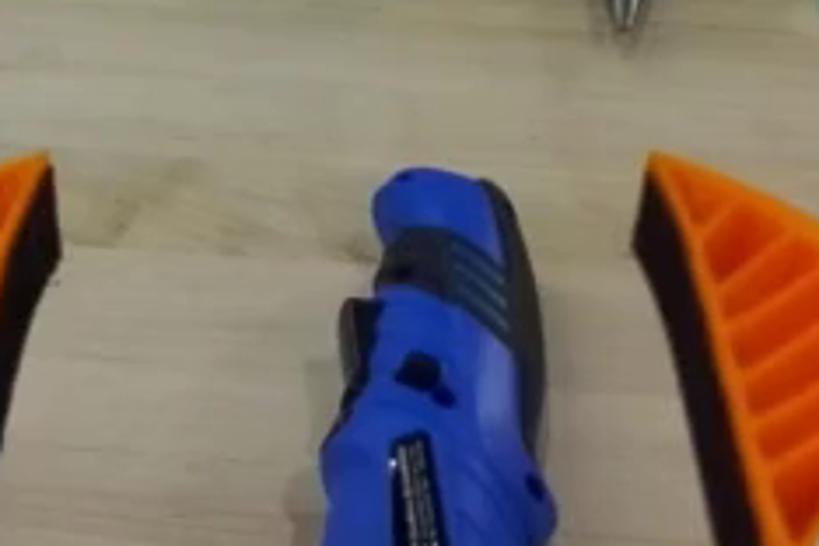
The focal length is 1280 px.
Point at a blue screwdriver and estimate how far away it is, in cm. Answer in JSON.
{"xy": [435, 446], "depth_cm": 30.3}
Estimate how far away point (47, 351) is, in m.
0.379
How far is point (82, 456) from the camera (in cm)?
35.0
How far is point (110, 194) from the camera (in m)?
0.435
